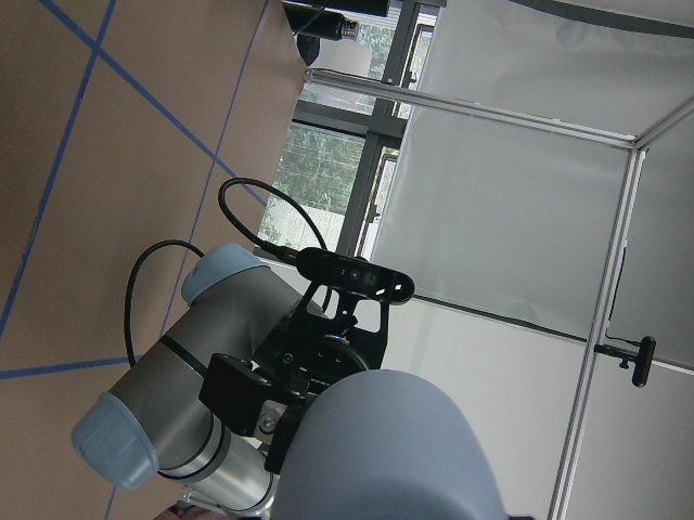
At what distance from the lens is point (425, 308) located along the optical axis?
243.7 centimetres

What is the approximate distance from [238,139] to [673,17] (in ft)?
8.63

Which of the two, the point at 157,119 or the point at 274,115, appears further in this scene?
the point at 274,115

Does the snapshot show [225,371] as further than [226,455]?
No

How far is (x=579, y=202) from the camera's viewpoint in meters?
2.57

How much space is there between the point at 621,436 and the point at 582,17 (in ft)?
7.07

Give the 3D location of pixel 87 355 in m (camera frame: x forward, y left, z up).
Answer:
(0.738, 0.381, -0.138)

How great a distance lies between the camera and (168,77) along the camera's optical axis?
2.481 feet

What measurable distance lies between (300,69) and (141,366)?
3.599 ft

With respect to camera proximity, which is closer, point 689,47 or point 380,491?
point 380,491

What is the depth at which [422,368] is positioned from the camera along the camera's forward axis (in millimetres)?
2408

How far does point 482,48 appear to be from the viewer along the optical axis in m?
2.73

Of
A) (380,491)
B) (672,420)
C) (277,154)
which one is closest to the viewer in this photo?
(380,491)

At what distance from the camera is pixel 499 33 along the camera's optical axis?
2.73 m

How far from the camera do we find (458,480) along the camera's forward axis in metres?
0.14

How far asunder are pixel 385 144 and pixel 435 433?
9.233 ft

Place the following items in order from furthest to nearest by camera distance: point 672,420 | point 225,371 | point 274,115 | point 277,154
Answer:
1. point 672,420
2. point 277,154
3. point 274,115
4. point 225,371

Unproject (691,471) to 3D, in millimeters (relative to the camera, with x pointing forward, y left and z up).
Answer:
(2326, -1603, -978)

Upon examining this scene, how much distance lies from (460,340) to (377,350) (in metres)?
2.12

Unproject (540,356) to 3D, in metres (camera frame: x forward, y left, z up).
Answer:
(2.380, -0.915, -0.449)

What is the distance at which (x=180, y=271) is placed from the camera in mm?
970

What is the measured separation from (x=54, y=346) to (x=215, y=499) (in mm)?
308

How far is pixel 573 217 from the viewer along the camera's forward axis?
2.57 m
